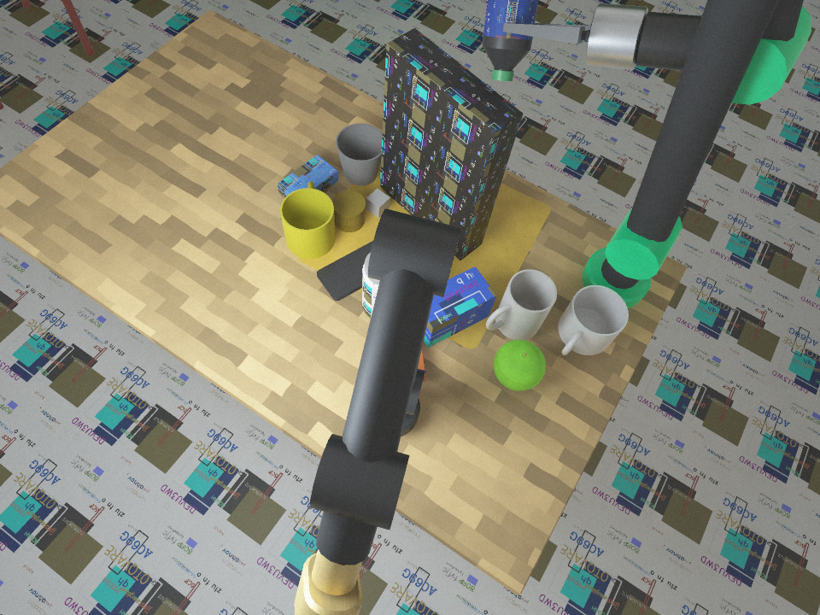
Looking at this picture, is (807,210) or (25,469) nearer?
(25,469)

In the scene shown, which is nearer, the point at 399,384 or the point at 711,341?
the point at 399,384

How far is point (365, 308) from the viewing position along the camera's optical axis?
3.339ft

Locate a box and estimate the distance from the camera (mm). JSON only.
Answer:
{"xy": [308, 173], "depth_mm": 1130}

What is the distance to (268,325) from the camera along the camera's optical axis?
1.014 meters

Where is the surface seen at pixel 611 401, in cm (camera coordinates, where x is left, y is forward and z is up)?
(-32.6, 99.5, -15.3)

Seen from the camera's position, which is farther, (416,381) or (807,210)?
(807,210)

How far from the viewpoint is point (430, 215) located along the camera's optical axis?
1084 millimetres

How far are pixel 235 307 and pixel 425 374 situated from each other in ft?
1.111

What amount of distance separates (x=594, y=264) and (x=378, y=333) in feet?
2.170

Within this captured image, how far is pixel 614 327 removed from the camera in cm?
103.1

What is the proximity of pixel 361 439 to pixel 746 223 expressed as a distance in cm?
207.2

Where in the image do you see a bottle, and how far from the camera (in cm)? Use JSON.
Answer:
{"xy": [504, 42], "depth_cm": 81.8}

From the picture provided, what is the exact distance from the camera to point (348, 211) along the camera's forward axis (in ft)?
3.524

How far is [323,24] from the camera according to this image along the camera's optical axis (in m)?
2.459

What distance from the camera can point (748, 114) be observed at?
94.37 inches

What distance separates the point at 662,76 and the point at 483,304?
6.417ft

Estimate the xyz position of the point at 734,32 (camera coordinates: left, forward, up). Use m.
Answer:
(-0.341, 0.645, 0.290)

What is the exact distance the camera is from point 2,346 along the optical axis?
1.737m
